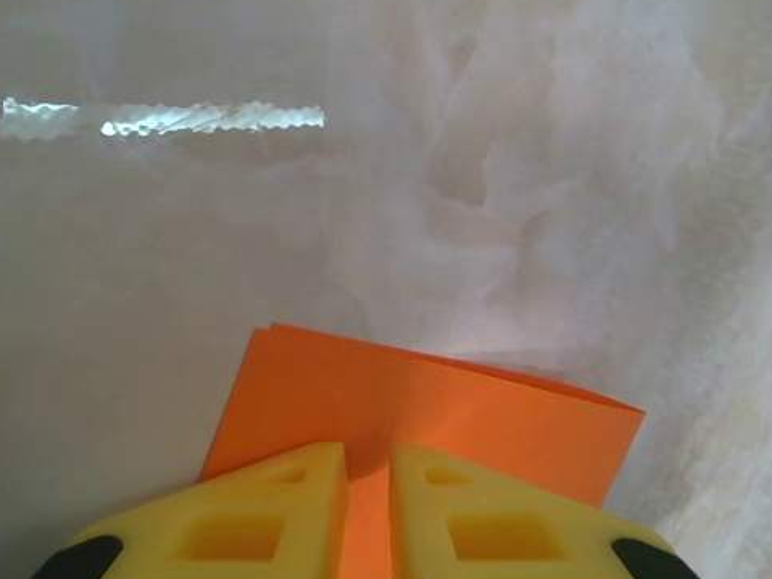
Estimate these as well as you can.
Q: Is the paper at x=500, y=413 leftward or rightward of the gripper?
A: Right.
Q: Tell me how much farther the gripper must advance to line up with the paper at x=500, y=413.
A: About 0.02 m.
